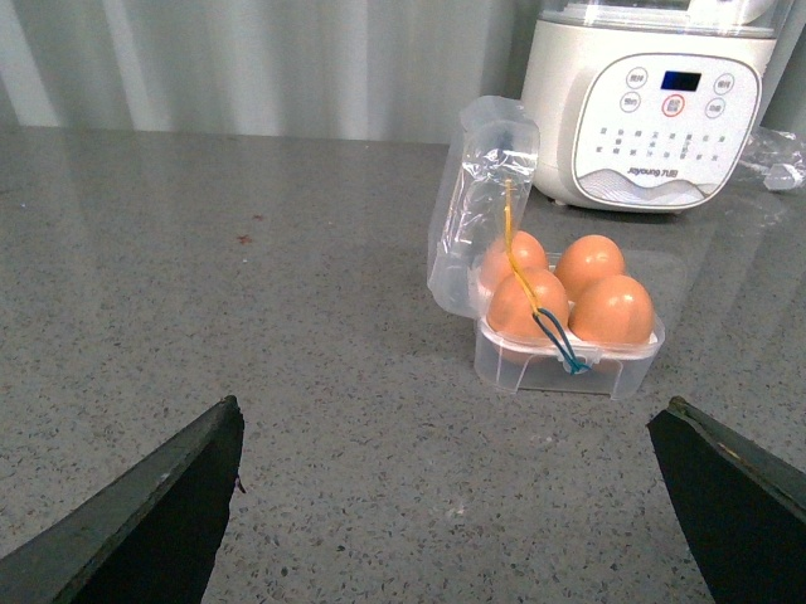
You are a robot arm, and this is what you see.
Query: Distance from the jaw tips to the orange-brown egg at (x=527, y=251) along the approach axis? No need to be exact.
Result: 18 cm more.
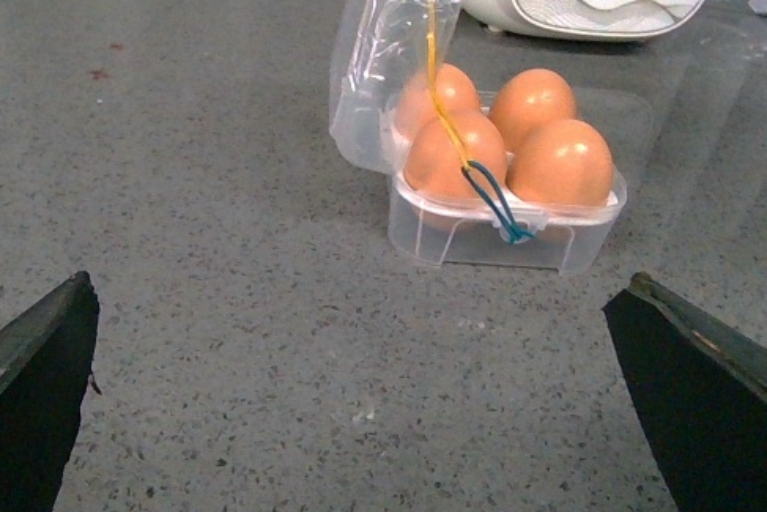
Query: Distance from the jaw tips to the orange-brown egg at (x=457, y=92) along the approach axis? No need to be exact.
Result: 18 cm more.
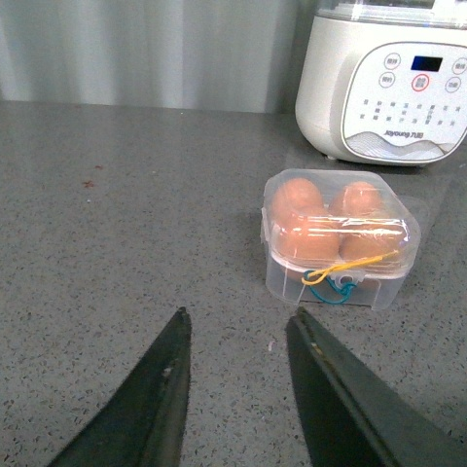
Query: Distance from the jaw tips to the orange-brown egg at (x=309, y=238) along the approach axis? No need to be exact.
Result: 14 cm more.
